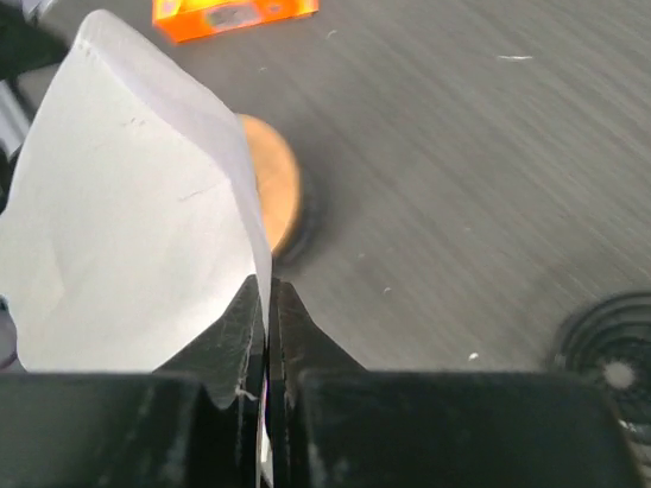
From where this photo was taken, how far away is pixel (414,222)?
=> about 42.5 centimetres
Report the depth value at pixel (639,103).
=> about 39.9 centimetres
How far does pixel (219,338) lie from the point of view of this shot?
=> about 9.4 centimetres
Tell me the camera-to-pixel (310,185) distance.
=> about 45.1 centimetres
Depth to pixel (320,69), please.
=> about 46.8 centimetres
